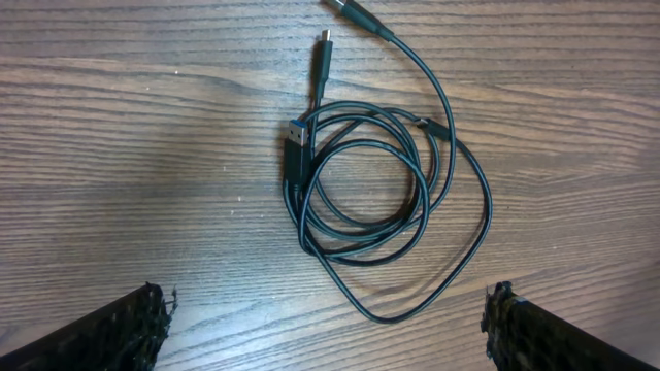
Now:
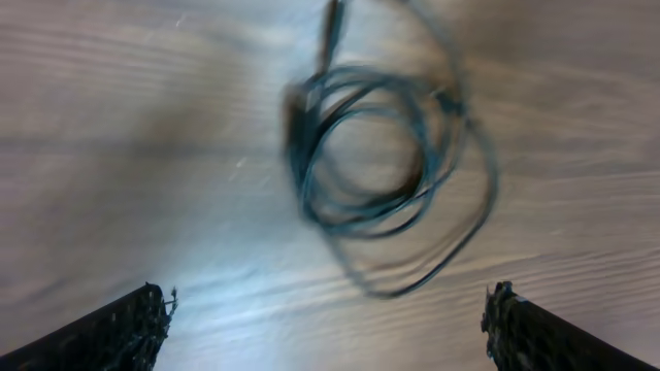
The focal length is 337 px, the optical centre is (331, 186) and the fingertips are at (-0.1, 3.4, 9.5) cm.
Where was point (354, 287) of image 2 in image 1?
[356, 313]
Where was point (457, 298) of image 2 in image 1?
[459, 319]
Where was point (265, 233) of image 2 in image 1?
[265, 265]
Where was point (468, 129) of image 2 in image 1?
[457, 152]
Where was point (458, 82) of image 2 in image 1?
[444, 107]
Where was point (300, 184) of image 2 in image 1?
[298, 216]
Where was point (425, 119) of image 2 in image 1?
[414, 146]
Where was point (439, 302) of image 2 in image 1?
[442, 324]
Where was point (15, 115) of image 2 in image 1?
[24, 169]
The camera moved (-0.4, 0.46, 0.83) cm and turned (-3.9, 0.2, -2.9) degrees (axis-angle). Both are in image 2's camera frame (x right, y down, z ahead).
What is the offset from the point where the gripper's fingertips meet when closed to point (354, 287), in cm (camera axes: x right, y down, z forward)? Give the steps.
Match in image 1: (356, 313)
Lens distortion: small
Without the rotation = (356, 313) rotated by (3.9, -0.2, 2.9) degrees = (349, 288)
Shift in x = 349 − 354 = -5 px, too small to triangulate
Depth by eye ≈ 27.0 cm
Right of the camera = (x − centre x) × depth ÷ focal length = (354 − 331) × 27.0 ÷ 337 = 1.8 cm
Down from the camera = (y − centre y) × depth ÷ focal length = (287 − 186) × 27.0 ÷ 337 = 8.1 cm
From the fingertips = (right, down, depth) − fingertips = (1.8, 8.1, 27.0) − (-0.1, 3.4, 9.5) = (1.9, 4.7, 17.5) cm
If I closed now, would that point be between the fingertips? no
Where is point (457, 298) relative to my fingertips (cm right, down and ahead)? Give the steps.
Match in image 1: (459, 319)
Lens distortion: small
Without the rotation = (459, 319) rotated by (3.9, -0.2, 2.9) degrees = (448, 299)
Shift in x = 448 − 457 = -9 px, too small to triangulate
Depth by eye ≈ 30.2 cm
Right of the camera ≈ 11.4 cm
Down from the camera ≈ 10.2 cm
From the fingertips = (right, down, depth) − fingertips = (11.4, 10.2, 30.2) − (-0.1, 3.4, 9.5) = (11.5, 6.8, 20.7) cm
If I closed now, would that point be between the fingertips? no
